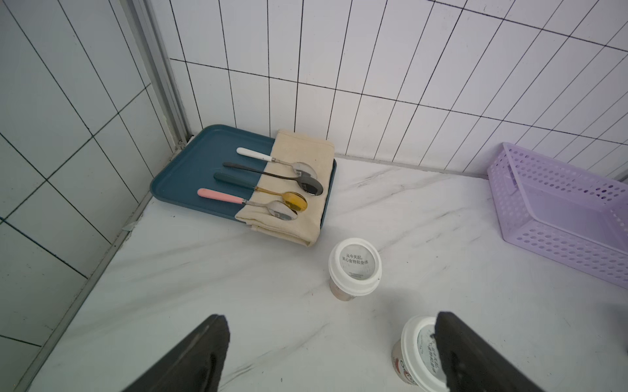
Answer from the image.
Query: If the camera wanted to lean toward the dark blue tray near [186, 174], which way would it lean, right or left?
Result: Left
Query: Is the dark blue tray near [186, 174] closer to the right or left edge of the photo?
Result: Left
